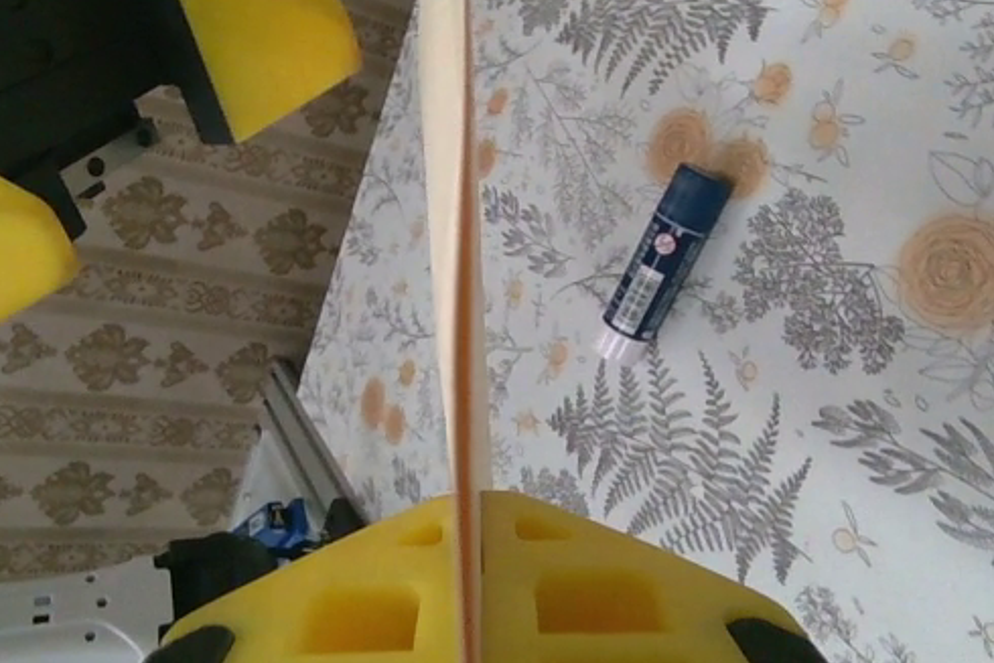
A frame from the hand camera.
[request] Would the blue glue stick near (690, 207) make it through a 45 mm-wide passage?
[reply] yes
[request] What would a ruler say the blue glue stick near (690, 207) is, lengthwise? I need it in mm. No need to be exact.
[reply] 97
